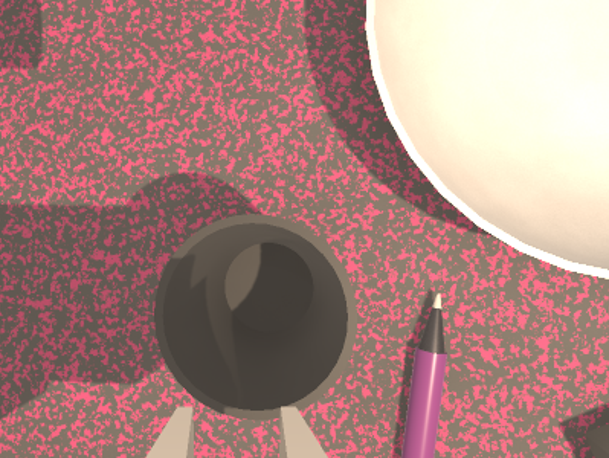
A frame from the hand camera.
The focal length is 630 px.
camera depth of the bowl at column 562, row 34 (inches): 11.3
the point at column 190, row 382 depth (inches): 8.2
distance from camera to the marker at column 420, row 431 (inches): 11.1
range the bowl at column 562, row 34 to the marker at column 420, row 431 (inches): 7.2
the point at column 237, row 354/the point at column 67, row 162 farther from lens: point at column 67, row 162
